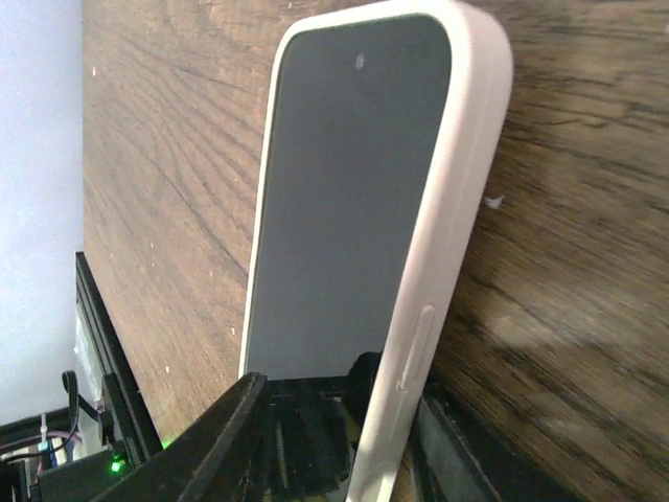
Operator: fingertips to the white case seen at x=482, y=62 under 4 cm?
Robot: No
